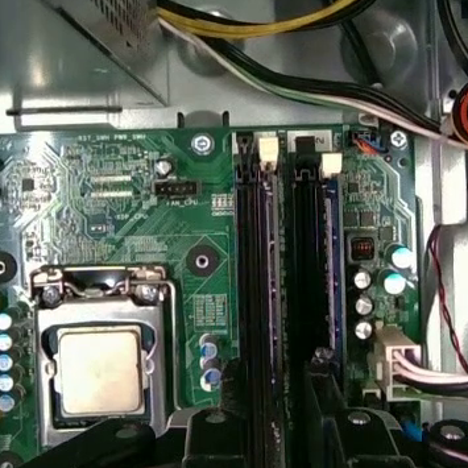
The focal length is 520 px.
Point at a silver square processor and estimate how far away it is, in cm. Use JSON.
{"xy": [99, 377], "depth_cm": 18.9}
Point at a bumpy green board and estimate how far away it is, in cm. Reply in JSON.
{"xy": [77, 203], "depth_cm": 19.4}
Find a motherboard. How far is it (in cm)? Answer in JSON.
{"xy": [34, 286], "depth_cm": 19.1}
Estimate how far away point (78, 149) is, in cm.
19.4
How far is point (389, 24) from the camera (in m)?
0.205
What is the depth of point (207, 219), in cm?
19.5
